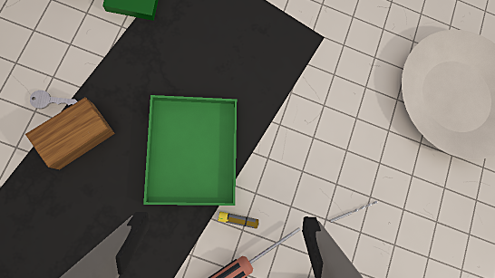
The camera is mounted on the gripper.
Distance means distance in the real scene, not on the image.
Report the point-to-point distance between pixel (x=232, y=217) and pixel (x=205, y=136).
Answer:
9.6 centimeters
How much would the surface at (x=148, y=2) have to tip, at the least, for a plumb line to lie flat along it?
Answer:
90°
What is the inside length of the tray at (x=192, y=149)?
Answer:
11.4 centimeters
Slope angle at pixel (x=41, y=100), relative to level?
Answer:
0°
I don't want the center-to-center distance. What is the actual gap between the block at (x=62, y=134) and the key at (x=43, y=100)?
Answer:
0.9 centimeters
